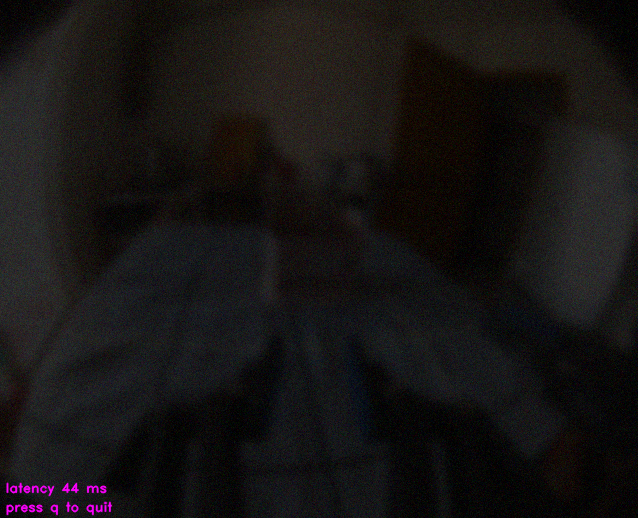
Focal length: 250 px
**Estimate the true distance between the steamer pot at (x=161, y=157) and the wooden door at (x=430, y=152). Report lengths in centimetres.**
They're about 172.4 centimeters apart.

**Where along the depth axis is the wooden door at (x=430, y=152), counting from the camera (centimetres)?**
Maybe 138.0 centimeters.

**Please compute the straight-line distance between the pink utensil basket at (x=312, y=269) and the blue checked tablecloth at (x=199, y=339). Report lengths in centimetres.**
Best guess: 18.7 centimeters.

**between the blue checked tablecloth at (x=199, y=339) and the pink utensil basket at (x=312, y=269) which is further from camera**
The pink utensil basket is further.

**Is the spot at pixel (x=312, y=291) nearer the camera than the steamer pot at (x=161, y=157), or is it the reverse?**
The spot at pixel (x=312, y=291).

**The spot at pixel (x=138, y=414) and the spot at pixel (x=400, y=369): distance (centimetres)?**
It's about 30.5 centimeters.

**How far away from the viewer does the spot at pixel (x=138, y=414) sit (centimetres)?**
16.6 centimeters.

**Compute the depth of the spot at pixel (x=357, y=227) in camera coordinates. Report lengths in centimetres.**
That's 38.9 centimeters.

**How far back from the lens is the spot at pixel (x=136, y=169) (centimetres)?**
130.0 centimeters or so.

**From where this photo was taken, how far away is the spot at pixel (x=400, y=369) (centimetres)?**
The depth is 28.1 centimeters.

